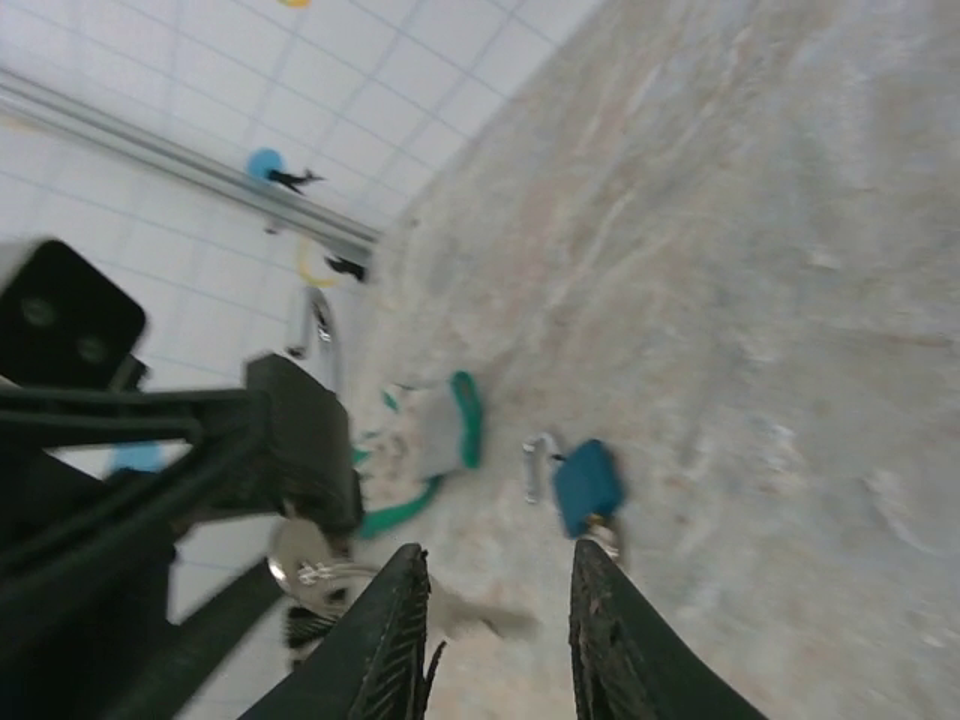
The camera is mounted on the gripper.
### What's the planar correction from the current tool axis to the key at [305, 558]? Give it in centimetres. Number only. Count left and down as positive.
[4.2, 2.2]

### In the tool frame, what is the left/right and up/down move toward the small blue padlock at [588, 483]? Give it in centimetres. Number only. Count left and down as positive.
[-4.4, 9.9]

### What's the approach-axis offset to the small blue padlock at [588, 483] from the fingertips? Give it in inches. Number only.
6.0

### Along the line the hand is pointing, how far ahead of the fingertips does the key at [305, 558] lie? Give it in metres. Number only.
0.026

